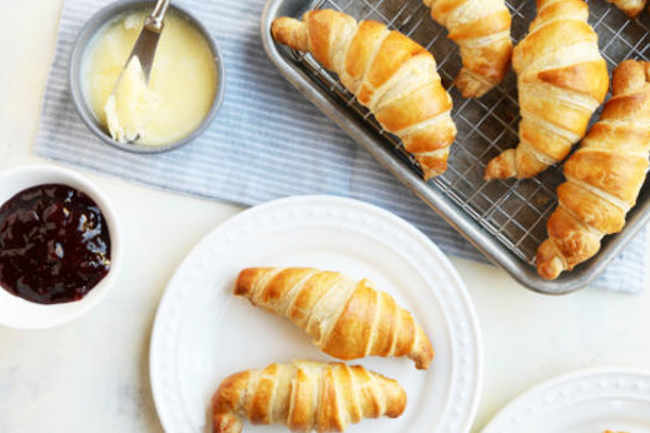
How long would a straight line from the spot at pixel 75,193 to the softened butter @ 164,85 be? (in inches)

3.6

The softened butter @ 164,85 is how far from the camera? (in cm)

58.0

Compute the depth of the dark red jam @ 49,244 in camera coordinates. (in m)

0.539

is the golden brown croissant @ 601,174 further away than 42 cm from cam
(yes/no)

Yes

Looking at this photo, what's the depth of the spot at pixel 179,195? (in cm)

60.4

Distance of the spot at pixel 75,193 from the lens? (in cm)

54.7

